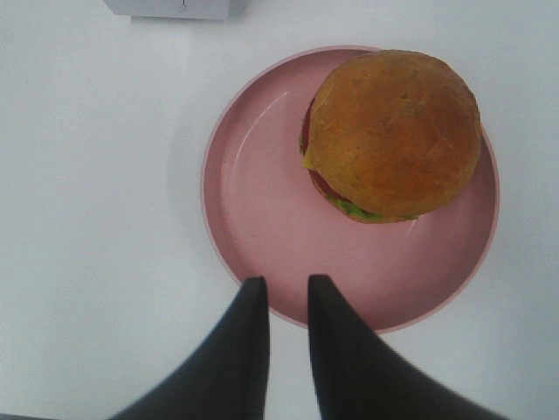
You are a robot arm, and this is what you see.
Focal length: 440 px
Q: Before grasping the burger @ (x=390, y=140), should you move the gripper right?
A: Yes
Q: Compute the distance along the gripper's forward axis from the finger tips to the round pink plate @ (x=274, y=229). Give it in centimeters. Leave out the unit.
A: 19.9
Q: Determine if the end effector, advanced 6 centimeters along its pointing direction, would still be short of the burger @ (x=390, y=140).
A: Yes
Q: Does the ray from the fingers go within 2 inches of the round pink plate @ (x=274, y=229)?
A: No
